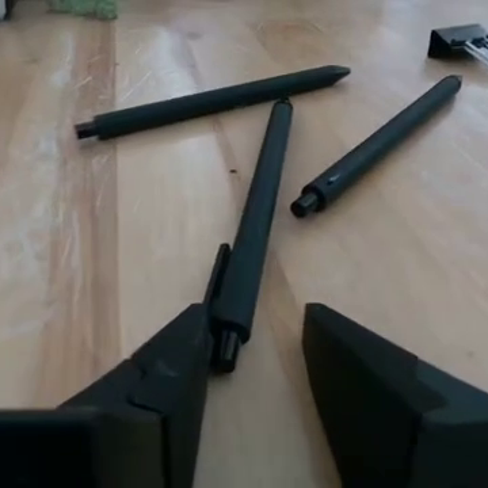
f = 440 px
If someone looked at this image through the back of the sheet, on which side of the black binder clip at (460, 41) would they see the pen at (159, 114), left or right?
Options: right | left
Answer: right
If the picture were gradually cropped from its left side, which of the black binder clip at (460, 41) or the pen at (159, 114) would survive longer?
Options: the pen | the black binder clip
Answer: the black binder clip
